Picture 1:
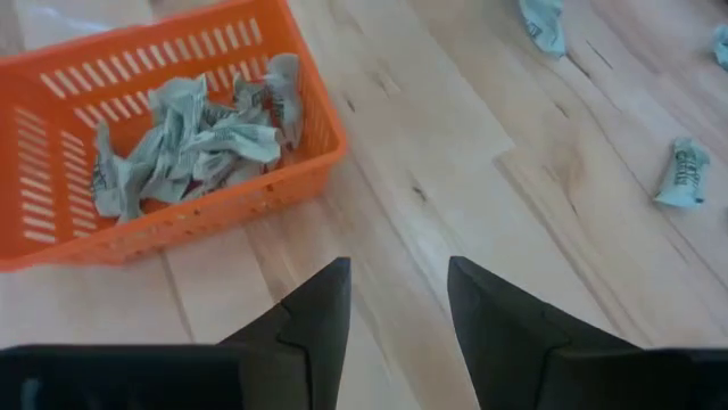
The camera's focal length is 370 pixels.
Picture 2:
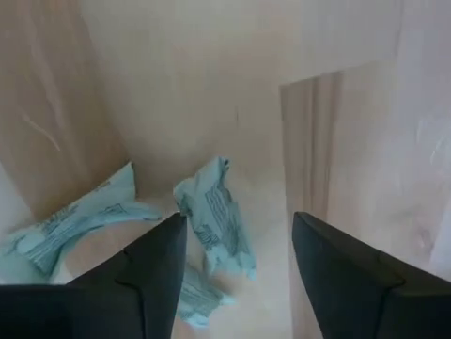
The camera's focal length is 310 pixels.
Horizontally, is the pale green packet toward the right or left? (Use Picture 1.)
right
